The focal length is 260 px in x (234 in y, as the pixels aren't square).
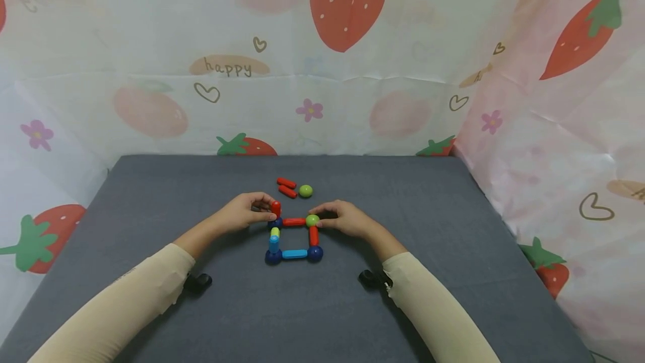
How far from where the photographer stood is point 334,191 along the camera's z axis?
70.3 centimetres

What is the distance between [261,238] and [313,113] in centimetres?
36.6

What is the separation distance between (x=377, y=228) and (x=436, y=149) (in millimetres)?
437

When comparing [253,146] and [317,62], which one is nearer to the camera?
[317,62]

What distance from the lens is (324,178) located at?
739mm

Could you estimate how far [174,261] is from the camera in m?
0.413

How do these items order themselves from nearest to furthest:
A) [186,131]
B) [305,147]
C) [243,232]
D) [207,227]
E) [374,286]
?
[207,227], [374,286], [243,232], [186,131], [305,147]

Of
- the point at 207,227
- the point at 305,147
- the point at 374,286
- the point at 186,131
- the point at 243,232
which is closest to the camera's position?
the point at 207,227

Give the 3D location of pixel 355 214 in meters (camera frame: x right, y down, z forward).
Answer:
(0.063, 0.078, 0.547)

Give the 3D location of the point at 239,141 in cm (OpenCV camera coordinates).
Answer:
(-23.9, -12.3, 71.2)

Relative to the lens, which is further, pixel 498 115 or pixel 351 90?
pixel 498 115

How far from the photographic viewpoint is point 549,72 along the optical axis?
1.758 ft

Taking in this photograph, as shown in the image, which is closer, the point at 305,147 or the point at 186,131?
the point at 186,131

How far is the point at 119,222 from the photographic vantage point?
556 millimetres

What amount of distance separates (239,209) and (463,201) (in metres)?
0.590

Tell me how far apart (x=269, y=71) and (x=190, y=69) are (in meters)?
0.158

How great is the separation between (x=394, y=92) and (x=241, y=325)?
0.637 meters

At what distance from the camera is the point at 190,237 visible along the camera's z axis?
17.76 inches

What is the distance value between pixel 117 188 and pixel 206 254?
314 mm

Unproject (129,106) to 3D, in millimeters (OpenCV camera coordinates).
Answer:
(-446, -189, 588)

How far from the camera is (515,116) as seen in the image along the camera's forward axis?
641mm

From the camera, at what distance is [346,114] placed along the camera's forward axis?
681 mm

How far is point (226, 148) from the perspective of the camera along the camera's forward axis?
729 millimetres
